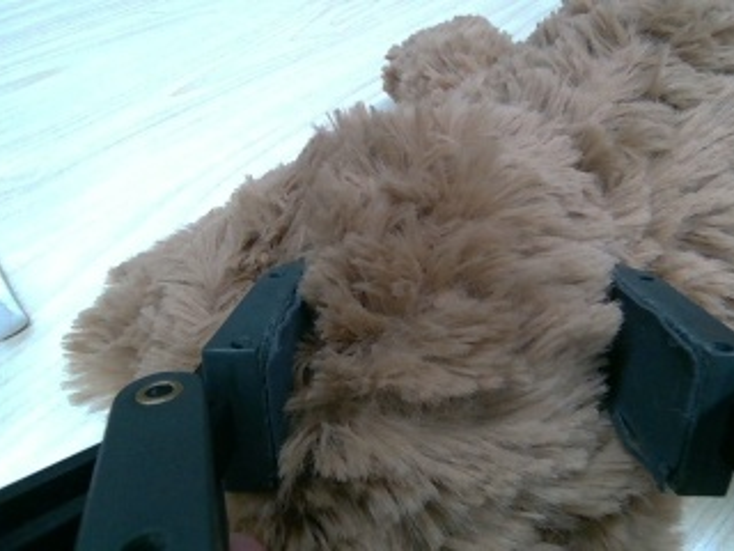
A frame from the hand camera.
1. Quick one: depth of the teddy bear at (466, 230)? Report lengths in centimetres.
about 8.4 cm
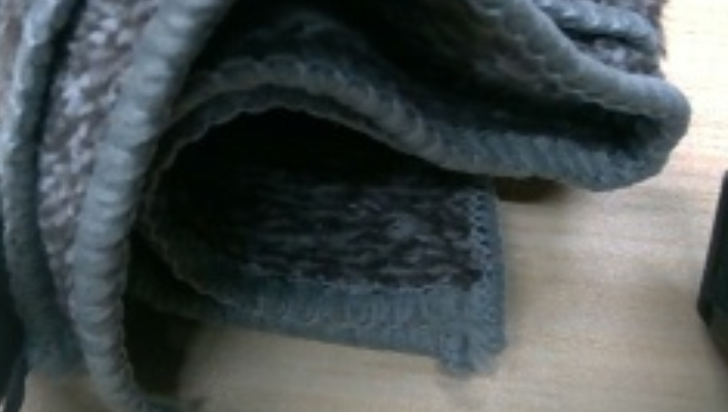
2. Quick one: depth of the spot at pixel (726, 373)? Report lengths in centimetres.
about 9.9 cm
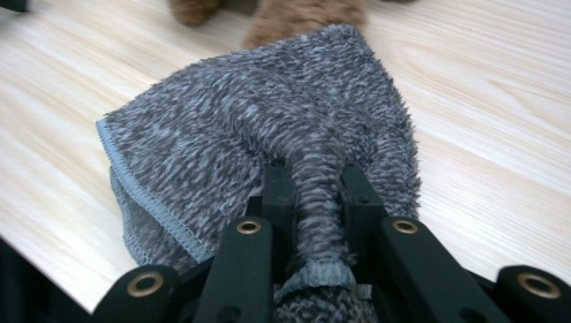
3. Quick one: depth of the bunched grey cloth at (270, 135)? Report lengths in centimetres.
about 10.0 cm
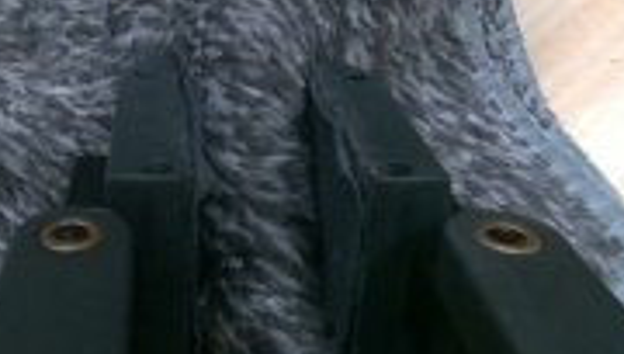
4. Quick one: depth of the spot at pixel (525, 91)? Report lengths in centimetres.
about 12.7 cm
